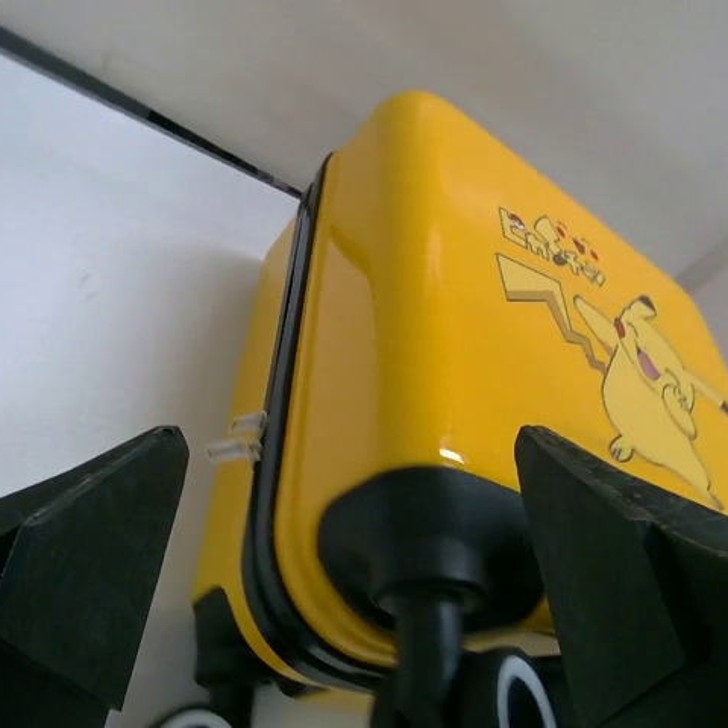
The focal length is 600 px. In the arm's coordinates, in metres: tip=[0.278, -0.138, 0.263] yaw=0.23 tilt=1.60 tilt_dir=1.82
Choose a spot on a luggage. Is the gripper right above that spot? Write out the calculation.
Luggage: at (460, 349)
Going straight down, the gripper lands at: (65, 666)
Error right in the picture ~ 0.079 m
Error up in the picture ~ 0.097 m
Picture right, in the arm's axes = (cos(yaw), sin(yaw)) = (cos(0.23), sin(0.23)) = (0.974, 0.228)
Picture up, in the arm's axes = (-sin(yaw), cos(yaw)) = (-0.228, 0.974)
Move = error right * picture right + error up * picture up = 0.079 * (0.974, 0.228) + 0.097 * (-0.228, 0.974) = (0.055, 0.112) m
Goal = tip + move = (0.278, -0.138) + (0.055, 0.112) = (0.333, -0.026) m
Distance to move = sqrt(0.055**2 + 0.112**2) = 0.125 m
Lined up (within 0.02 m)? 0.125 >= 0.02, so no
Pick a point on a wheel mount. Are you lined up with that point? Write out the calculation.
Wheel mount: at (420, 546)
Going straight down, the gripper lands at: (65, 666)
Error right in the picture ~ 0.060 m
Error up in the picture ~ 0.003 m
Picture right, in the arm's axes = (cos(yaw), sin(yaw)) = (cos(0.23), sin(0.23)) = (0.974, 0.228)
Picture up, in the arm's axes = (-sin(yaw), cos(yaw)) = (-0.228, 0.974)
Move = error right * picture right + error up * picture up = 0.060 * (0.974, 0.228) + 0.003 * (-0.228, 0.974) = (0.058, 0.017) m
Goal = tip + move = (0.278, -0.138) + (0.058, 0.017) = (0.336, -0.121) m
Distance to move = sqrt(0.058**2 + 0.017**2) = 0.060 m
Lined up (within 0.02 m)? 0.060 >= 0.02, so no
